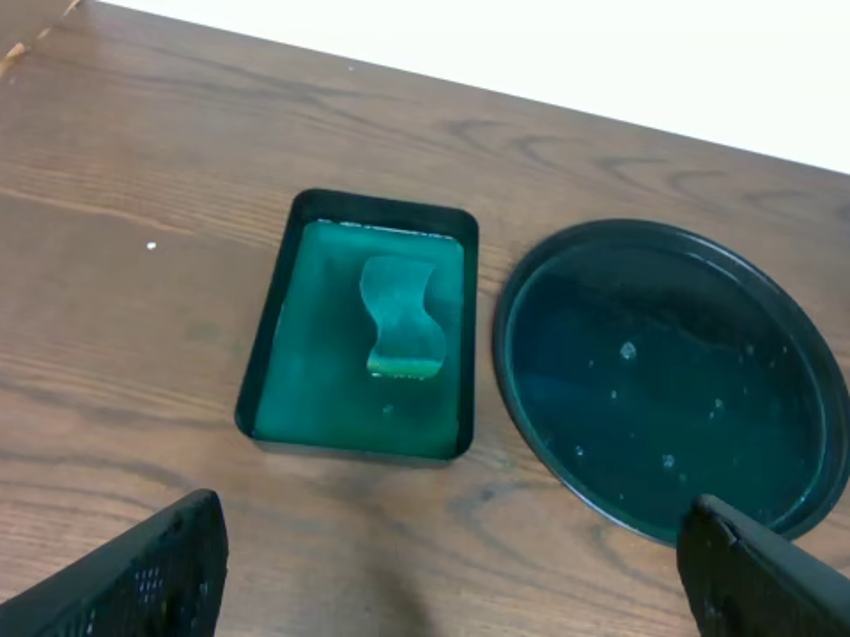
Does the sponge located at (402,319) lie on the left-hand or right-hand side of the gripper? left
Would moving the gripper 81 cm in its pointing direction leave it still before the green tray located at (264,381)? no
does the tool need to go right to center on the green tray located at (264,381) no
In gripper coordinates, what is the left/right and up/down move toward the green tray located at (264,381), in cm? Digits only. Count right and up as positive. [-16.2, -19.4]
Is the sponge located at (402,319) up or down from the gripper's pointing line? down
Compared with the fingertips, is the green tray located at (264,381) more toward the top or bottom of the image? top
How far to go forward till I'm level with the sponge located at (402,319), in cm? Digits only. 39.8
